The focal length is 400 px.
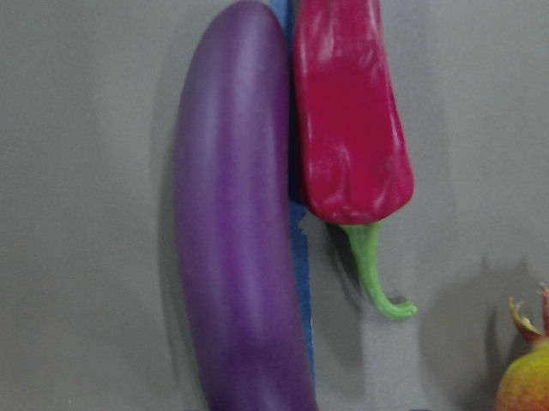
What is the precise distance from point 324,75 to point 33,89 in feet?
0.374

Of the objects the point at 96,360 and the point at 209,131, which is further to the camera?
the point at 96,360

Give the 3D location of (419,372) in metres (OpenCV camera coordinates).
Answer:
(0.064, 0.074, 0.177)

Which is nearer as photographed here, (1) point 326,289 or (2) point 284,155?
(2) point 284,155

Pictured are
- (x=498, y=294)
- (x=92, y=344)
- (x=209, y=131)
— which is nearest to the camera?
(x=209, y=131)

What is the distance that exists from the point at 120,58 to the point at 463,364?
19.9 cm

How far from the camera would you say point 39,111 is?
0.157 metres

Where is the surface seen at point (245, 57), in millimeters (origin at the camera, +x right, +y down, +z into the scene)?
(-10, -51, 135)

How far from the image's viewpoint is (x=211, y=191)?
0.437 ft

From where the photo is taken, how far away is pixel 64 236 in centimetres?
15.8

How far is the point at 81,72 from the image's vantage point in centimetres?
15.9

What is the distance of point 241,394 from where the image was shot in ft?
0.443

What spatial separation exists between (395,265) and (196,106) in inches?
4.22

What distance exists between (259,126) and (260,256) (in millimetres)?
44

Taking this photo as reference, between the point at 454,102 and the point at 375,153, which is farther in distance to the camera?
the point at 454,102

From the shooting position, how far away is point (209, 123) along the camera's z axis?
13.4 cm

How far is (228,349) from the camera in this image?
0.442 ft

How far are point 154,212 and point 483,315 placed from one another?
0.500 feet

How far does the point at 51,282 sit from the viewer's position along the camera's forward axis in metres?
0.158

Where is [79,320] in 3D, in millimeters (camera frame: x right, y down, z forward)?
(-78, 45, 159)

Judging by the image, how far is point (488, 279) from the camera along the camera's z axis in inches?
7.12

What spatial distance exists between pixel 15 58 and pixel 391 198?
155mm

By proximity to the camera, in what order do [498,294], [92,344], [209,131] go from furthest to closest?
[498,294], [92,344], [209,131]
